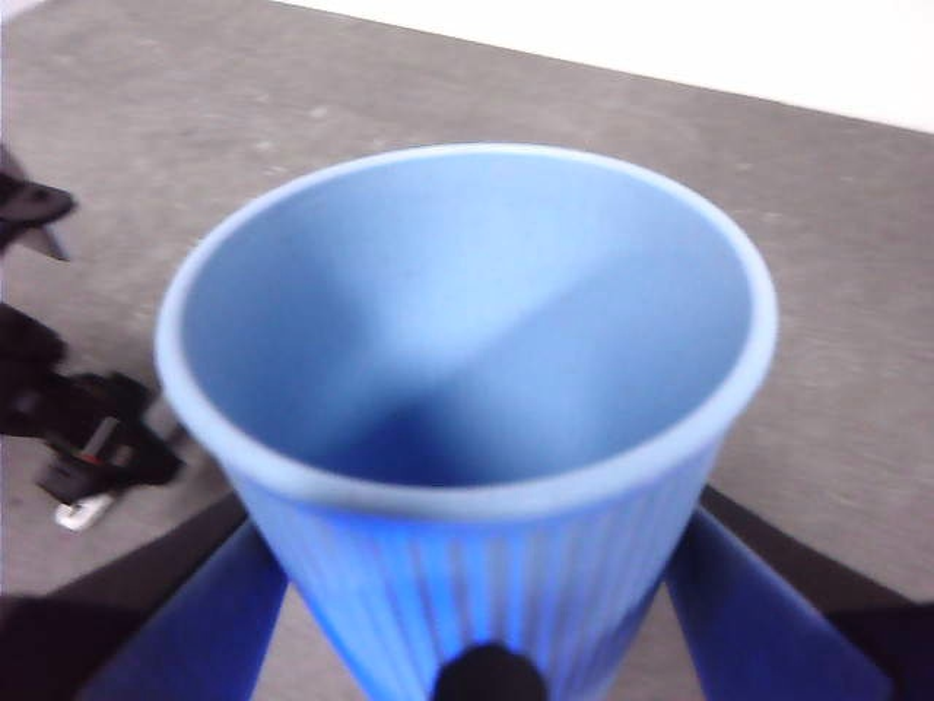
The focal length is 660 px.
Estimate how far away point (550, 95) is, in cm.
67.6
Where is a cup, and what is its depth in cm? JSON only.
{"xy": [464, 365], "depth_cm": 13.4}
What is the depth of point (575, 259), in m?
0.116
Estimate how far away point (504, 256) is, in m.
0.121
